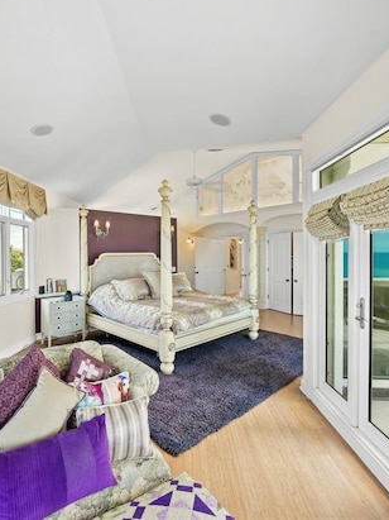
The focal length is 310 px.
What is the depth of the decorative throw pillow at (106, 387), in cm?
168.0
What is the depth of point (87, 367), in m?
1.82
